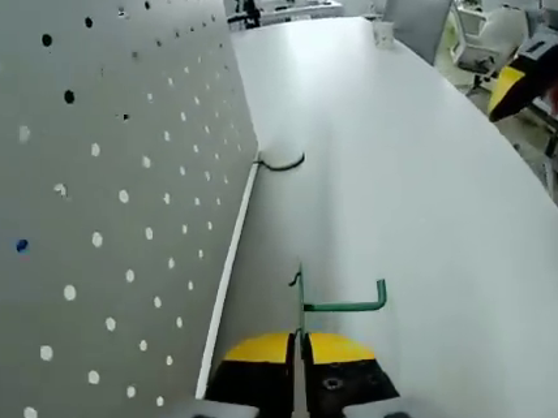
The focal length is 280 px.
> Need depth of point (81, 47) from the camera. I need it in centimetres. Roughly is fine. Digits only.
8
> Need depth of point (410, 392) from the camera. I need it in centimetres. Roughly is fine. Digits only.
13
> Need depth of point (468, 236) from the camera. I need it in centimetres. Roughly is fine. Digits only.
20
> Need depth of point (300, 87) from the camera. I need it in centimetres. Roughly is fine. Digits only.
50
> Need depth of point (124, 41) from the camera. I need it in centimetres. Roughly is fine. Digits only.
10
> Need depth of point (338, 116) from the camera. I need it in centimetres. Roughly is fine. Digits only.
39
